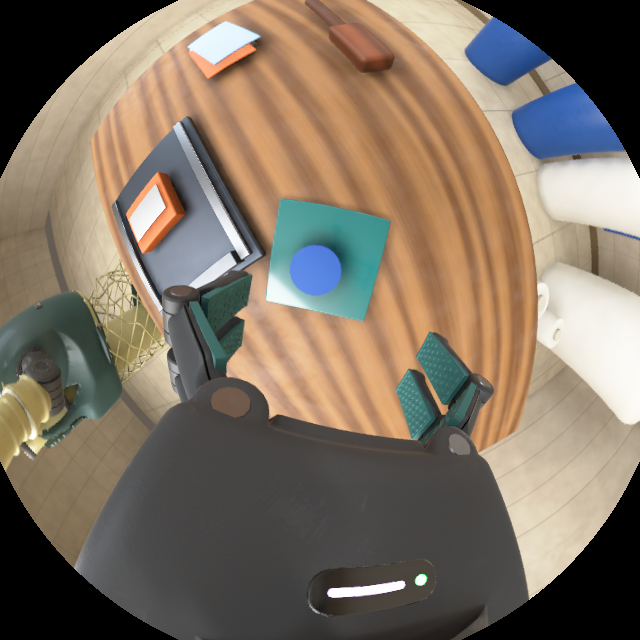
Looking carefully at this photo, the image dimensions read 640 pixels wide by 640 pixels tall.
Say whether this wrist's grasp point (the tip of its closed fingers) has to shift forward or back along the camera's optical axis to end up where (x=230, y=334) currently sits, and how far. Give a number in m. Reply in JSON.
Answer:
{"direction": "back", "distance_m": 0.019}

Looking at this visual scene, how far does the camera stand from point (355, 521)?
0.066 feet

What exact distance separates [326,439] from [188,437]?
0.087ft

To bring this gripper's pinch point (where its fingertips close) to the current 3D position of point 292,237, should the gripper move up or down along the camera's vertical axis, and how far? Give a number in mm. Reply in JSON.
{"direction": "up", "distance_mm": 107}

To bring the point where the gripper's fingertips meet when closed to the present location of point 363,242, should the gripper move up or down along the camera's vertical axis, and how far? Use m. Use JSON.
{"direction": "up", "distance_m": 0.100}

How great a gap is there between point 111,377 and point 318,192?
0.877 metres

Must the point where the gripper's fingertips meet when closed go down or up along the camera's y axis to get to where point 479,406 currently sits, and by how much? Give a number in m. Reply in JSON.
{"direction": "down", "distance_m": 0.026}

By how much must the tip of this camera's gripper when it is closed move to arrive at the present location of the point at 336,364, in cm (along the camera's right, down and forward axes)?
(1.6, 5.3, 17.3)

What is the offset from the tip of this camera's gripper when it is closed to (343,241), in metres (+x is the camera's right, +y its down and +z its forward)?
(0.019, -0.101, 0.099)

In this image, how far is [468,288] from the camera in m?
0.239

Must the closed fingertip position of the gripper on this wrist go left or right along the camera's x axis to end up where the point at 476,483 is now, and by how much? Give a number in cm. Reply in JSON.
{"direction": "right", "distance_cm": 2.6}

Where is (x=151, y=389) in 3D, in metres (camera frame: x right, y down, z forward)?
(-1.717, 0.708, 1.583)

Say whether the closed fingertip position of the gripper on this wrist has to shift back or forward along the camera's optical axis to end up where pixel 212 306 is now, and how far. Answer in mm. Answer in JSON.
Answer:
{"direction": "back", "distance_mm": 50}

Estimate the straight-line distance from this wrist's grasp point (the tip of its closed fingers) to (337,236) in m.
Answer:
0.144

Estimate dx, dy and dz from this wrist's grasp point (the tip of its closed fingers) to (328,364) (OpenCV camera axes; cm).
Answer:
(0.4, 5.3, 17.4)

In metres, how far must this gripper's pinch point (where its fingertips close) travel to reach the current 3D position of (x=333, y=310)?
0.136

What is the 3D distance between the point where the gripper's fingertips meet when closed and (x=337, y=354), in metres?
0.171

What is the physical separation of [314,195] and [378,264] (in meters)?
0.110

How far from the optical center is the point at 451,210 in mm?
202

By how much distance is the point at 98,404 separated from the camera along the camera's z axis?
40.0 centimetres
